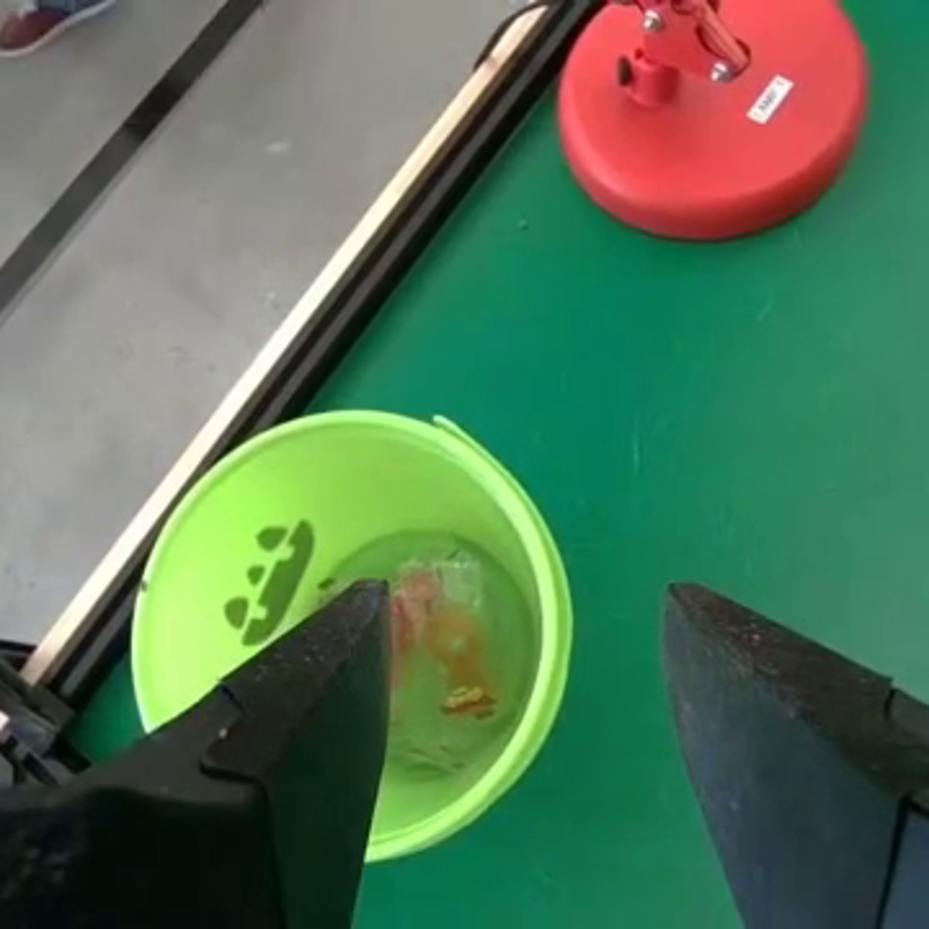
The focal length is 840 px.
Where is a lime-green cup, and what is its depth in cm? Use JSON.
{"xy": [176, 581], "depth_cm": 30.6}
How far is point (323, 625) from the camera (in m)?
0.090
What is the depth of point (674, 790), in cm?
34.7
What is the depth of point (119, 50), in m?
1.648
